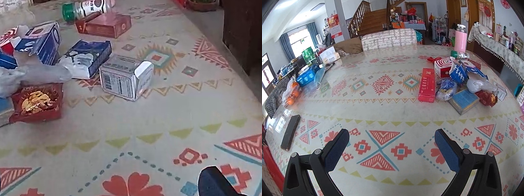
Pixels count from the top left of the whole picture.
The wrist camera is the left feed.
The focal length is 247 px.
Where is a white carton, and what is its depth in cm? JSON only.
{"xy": [125, 76], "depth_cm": 26.2}
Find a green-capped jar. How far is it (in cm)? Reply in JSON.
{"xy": [87, 8], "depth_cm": 49.4}
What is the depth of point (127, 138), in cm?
23.4
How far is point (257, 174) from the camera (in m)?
0.17
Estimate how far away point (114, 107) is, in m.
0.27
